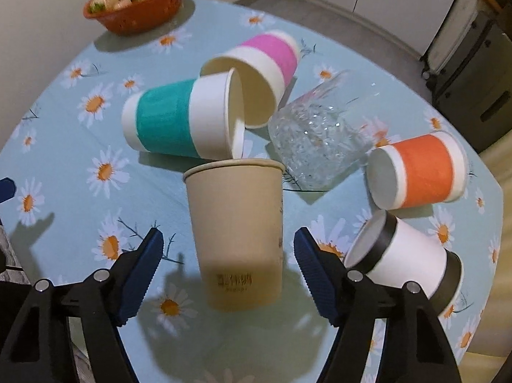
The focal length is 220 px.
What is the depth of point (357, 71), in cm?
23.0
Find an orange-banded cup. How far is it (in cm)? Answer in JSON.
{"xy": [392, 178], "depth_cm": 13.4}
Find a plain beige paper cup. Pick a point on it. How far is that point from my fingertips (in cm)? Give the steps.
Where the fingertips would meet: at (228, 237), depth ≈ 12.9 cm
Plain beige paper cup: at (236, 210), depth ≈ 11.7 cm
Forward = object depth − fingertip depth = 11.7 − 12.9 = -1.2 cm
Right of the fingertips ≈ 0.4 cm
Down from the fingertips ≈ -1.8 cm
Total distance = √(forward² + right² + down²) = √((-1.2)² + 0.4² + (-1.8)²) = 2.2 cm
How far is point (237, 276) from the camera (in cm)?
11.3
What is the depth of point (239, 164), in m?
0.120
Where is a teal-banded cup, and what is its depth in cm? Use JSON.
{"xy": [190, 118], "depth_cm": 14.2}
